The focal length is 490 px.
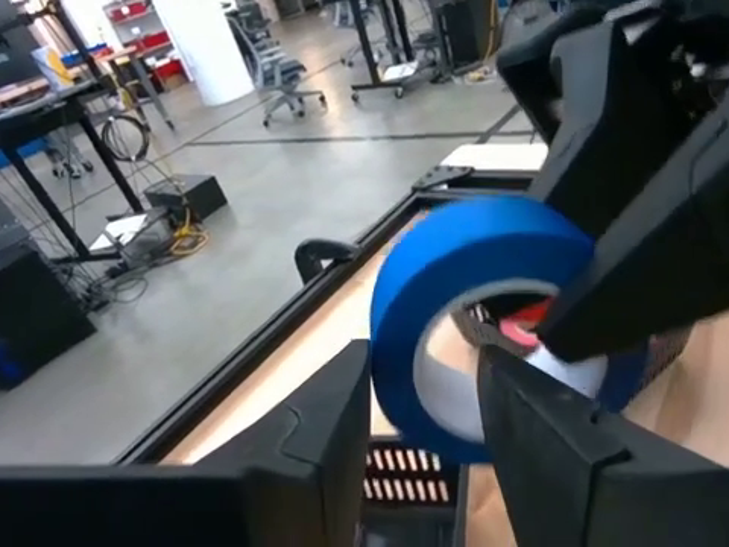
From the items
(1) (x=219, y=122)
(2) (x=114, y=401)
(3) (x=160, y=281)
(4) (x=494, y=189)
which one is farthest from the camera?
(1) (x=219, y=122)

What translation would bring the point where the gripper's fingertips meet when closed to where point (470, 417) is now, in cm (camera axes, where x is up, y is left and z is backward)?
(-1.4, -1.1, -0.7)

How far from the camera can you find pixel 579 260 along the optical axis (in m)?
0.093

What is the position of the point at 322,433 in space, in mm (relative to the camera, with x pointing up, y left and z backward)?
(-22, 6, -66)

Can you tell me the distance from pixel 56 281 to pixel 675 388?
2558 mm

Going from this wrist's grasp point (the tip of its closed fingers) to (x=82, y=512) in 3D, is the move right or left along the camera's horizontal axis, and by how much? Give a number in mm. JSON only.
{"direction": "left", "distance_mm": 35}

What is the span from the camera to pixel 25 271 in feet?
7.202

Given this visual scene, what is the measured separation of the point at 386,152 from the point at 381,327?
319.9cm

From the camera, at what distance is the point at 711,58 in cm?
12.3

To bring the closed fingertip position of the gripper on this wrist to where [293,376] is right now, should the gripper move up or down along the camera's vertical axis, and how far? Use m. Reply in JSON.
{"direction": "down", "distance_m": 0.070}

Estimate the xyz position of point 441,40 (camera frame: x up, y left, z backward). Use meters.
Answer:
(1.877, -0.619, -3.949)

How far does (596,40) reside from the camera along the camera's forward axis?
125mm

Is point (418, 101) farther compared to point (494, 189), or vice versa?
point (418, 101)

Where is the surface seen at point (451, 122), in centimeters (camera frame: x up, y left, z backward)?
(101.0, -58.5, -328.1)

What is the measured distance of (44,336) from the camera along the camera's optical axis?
7.506 ft

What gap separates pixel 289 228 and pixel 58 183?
2.037 metres

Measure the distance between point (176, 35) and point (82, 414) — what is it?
4.025 meters

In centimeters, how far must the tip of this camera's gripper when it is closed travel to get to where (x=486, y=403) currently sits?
1.7

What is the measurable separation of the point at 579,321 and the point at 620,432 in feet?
0.096

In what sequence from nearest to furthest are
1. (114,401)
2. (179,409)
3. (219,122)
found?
(179,409)
(114,401)
(219,122)

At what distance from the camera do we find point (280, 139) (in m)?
4.144

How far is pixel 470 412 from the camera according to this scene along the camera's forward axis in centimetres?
11.8

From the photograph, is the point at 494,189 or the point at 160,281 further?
the point at 160,281

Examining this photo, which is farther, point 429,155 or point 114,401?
point 429,155

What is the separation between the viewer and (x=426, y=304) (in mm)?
99

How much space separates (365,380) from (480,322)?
0.931 ft

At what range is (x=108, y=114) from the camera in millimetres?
3216
